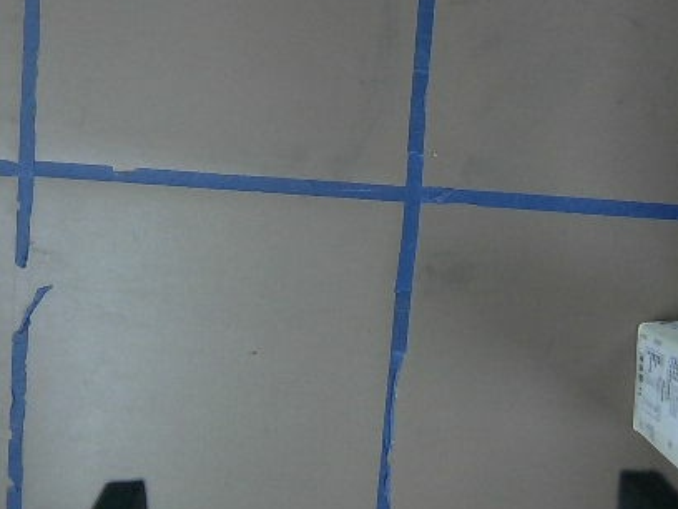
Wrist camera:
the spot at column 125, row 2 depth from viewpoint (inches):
18.4
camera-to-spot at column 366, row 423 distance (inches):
20.2
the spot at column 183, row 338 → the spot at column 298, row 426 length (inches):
3.7
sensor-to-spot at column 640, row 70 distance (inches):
18.8
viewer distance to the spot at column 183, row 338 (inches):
19.8
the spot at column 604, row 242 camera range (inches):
19.5
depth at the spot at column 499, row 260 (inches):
19.6
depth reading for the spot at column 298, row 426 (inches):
20.2
